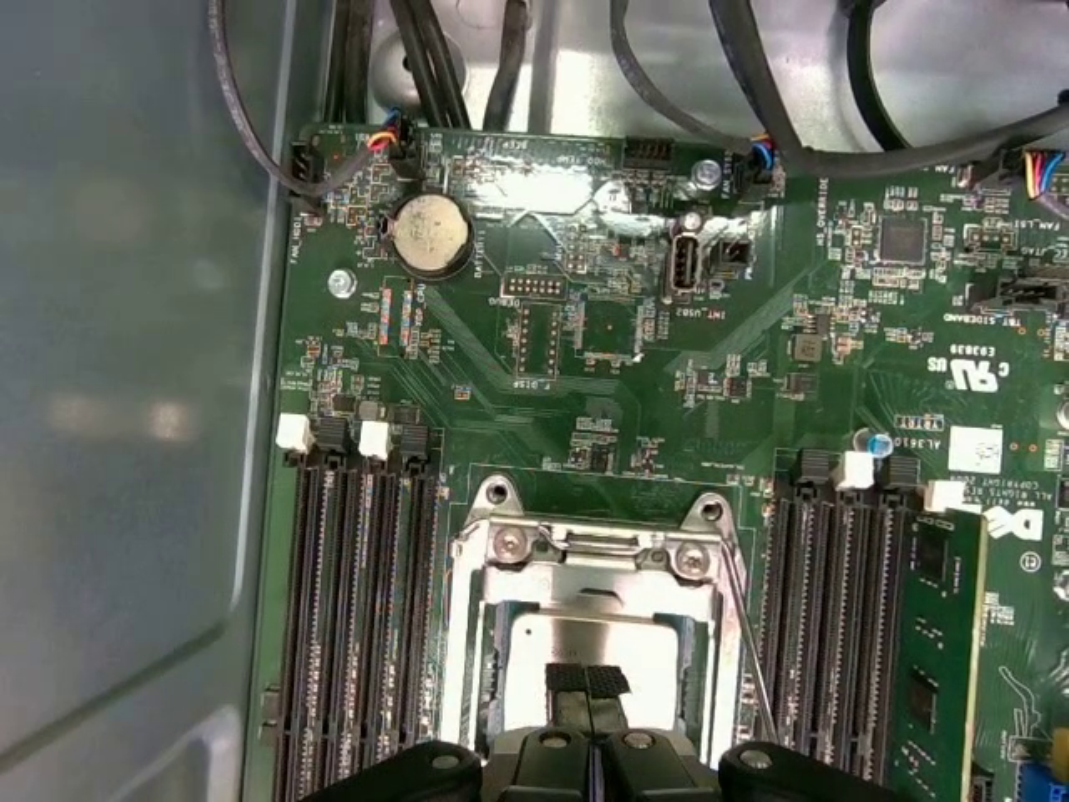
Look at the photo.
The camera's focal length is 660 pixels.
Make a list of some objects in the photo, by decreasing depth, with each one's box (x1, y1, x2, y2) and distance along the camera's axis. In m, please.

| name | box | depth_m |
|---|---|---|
| black cable | [344, 0, 374, 124] | 0.194 |
| black cable | [324, 0, 352, 122] | 0.192 |
| black cable | [483, 0, 529, 132] | 0.190 |
| black cable | [391, 0, 448, 127] | 0.188 |
| black cable | [408, 0, 471, 129] | 0.187 |
| black cable | [847, 0, 910, 150] | 0.176 |
| black RAM slot | [326, 470, 362, 784] | 0.174 |
| black RAM slot | [394, 466, 438, 749] | 0.173 |
| black RAM slot | [317, 466, 359, 789] | 0.173 |
| black RAM slot | [352, 466, 399, 770] | 0.172 |
| green motherboard | [244, 129, 1069, 802] | 0.171 |
| black cable | [207, 0, 374, 197] | 0.162 |
| black cable | [708, 0, 1069, 177] | 0.120 |

